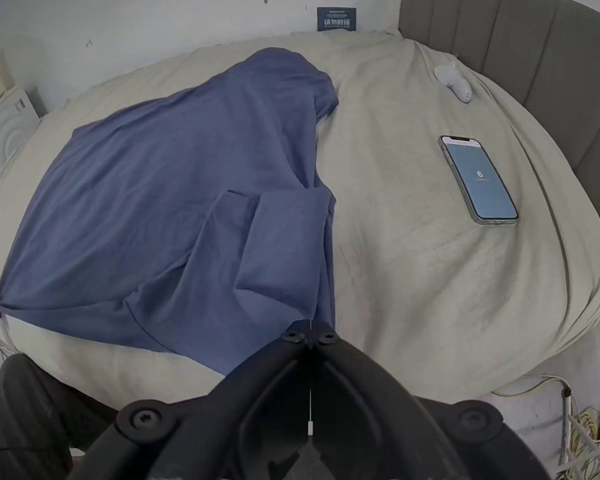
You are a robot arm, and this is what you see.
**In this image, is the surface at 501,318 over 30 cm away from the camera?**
no

